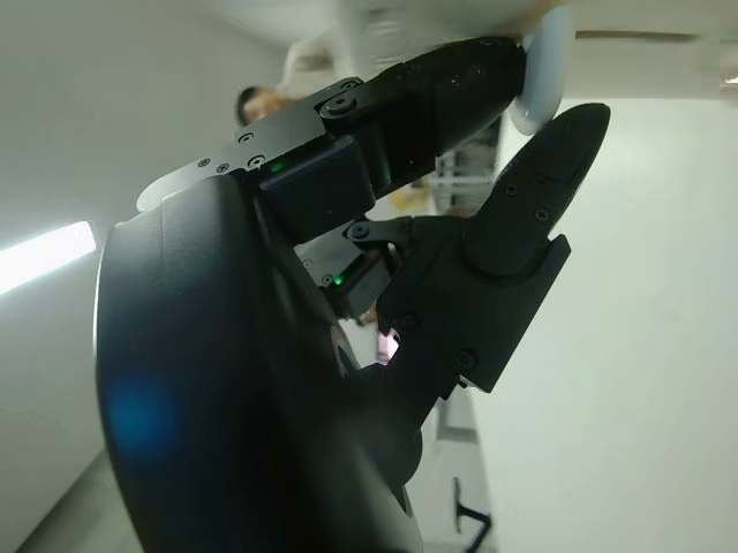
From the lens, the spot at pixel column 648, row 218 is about 190 mm away.
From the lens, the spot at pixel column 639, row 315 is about 199 mm away.
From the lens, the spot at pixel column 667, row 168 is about 175 mm away.
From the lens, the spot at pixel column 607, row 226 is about 231 mm away.
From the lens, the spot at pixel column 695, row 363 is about 157 mm away.
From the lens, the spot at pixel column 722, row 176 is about 142 mm away.
